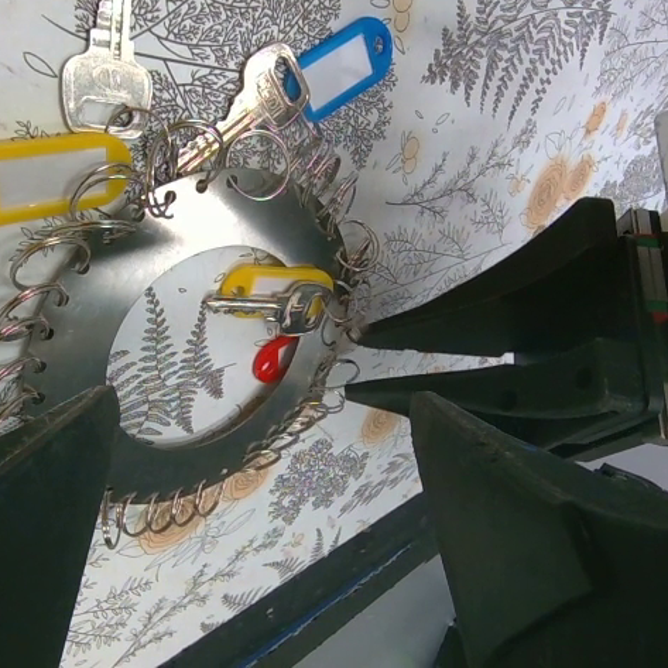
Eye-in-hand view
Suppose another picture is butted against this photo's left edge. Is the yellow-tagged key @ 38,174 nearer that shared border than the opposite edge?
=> yes
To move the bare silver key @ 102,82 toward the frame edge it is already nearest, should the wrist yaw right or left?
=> right
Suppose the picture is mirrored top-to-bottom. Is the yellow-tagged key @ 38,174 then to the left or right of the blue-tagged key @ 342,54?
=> left
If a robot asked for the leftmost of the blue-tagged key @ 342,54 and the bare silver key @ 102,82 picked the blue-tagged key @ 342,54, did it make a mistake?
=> yes
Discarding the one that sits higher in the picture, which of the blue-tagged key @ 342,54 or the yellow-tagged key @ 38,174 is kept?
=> the yellow-tagged key
